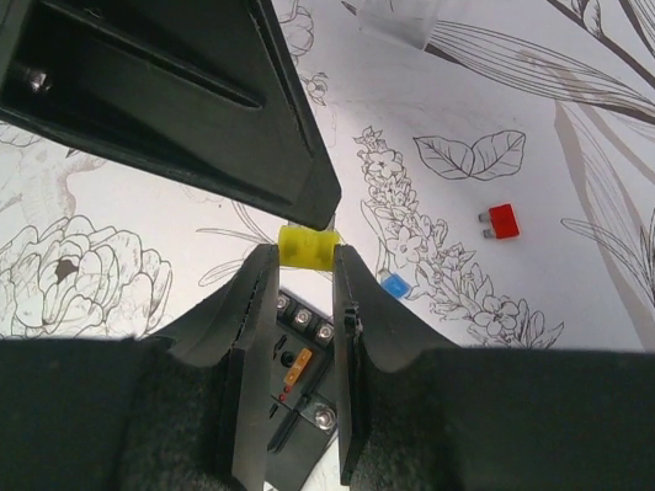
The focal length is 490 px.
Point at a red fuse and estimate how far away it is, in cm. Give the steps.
Pixel: (499, 217)
Opposite edges: (494, 206), (503, 237)
Apparent size = √((503 - 494)² + (237 - 206)²) = 32 px
True size ≈ 1.8 cm
Distance from the camera = focal length · true size / apparent size = 490 · 1.8 / 32 = 27.6 cm
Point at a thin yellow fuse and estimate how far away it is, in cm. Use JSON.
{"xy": [304, 247], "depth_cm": 14.8}
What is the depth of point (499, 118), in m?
0.297
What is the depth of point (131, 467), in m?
0.035
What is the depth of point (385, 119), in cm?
30.8
